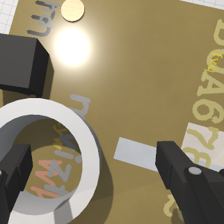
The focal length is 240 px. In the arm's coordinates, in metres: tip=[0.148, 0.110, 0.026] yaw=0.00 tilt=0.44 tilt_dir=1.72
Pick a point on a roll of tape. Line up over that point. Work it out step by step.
Roll of tape: pixel (3, 139)
Spot straight below the gripper: (100, 145)
Error right in the picture: about -0.082 m
Error up in the picture: about 0.007 m
Picture right, in the arm's axes = (cos(yaw), sin(yaw)) = (cos(0.00), sin(0.00)) = (1.000, 0.000)
Picture up, in the arm's axes = (-sin(yaw), cos(yaw)) = (0.000, 1.000)
Move = error right * picture right + error up * picture up = -0.082 * (1.000, 0.000) + 0.007 * (0.000, 1.000) = (-0.082, 0.007) m
New position = tip + move = (0.148, 0.110) + (-0.082, 0.007) = (0.066, 0.117) m
Length of the move = sqrt((-0.082)^2 + 0.007^2) = 0.082 m
Already lined up (within 0.02 m)? 0.082 >= 0.02, so no
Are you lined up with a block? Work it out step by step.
Block: pixel (15, 63)
Spot straight below the gripper: (100, 145)
Error right in the picture: about -0.065 m
Error up in the picture: about 0.068 m
Picture right, in the arm's axes = (cos(yaw), sin(yaw)) = (cos(0.00), sin(0.00)) = (1.000, 0.000)
Picture up, in the arm's axes = (-sin(yaw), cos(yaw)) = (0.000, 1.000)
Move = error right * picture right + error up * picture up = -0.065 * (1.000, 0.000) + 0.068 * (0.000, 1.000) = (-0.065, 0.068) m
New position = tip + move = (0.148, 0.110) + (-0.065, 0.068) = (0.083, 0.178) m
Length of the move = sqrt((-0.065)^2 + 0.068^2) = 0.094 m
Lined up (within 0.02 m)? 0.094 >= 0.02, so no
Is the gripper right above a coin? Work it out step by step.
Coin: pixel (72, 10)
Spot straight below the gripper: (100, 145)
Error right in the picture: about -0.024 m
Error up in the picture: about 0.129 m
Picture right, in the arm's axes = (cos(yaw), sin(yaw)) = (cos(0.00), sin(0.00)) = (1.000, 0.000)
Picture up, in the arm's axes = (-sin(yaw), cos(yaw)) = (0.000, 1.000)
Move = error right * picture right + error up * picture up = -0.024 * (1.000, 0.000) + 0.129 * (0.000, 1.000) = (-0.024, 0.129) m
New position = tip + move = (0.148, 0.110) + (-0.024, 0.129) = (0.124, 0.239) m
Length of the move = sqrt((-0.024)^2 + 0.129^2) = 0.131 m
Lined up (within 0.02 m)? 0.131 >= 0.02, so no
